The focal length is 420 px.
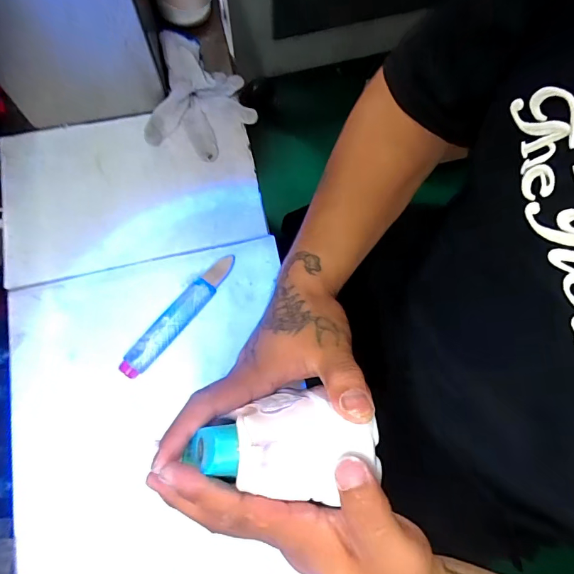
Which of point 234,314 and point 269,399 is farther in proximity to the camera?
point 234,314

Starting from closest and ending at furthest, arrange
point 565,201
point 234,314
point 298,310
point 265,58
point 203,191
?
1. point 565,201
2. point 298,310
3. point 234,314
4. point 203,191
5. point 265,58

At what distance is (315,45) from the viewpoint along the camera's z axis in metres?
1.25

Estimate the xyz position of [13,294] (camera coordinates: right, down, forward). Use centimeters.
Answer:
(-29.7, 0.8, 45.5)

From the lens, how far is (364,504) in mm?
211

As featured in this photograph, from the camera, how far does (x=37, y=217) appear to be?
1.583ft

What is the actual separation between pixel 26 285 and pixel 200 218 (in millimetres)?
202

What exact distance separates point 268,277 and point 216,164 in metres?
0.16

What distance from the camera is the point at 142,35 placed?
1.411ft

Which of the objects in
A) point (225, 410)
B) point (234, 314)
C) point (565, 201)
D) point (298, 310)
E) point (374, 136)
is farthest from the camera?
point (234, 314)

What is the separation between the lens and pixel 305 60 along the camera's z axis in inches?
51.63

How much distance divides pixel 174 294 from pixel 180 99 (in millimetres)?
249

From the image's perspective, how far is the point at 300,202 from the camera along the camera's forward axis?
3.950 ft

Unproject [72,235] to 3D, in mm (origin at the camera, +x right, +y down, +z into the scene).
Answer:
(-245, -59, 476)

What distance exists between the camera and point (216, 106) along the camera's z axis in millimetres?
525

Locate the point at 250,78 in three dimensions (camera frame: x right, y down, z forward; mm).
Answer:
(-114, -651, 1303)

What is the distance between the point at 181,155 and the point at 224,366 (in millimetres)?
262

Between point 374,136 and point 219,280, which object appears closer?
point 374,136

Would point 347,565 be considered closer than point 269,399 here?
Yes

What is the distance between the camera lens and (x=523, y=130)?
25.0cm

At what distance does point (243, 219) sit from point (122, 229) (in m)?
0.14

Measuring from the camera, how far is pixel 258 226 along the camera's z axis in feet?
1.60

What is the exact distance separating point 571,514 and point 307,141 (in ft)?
3.99
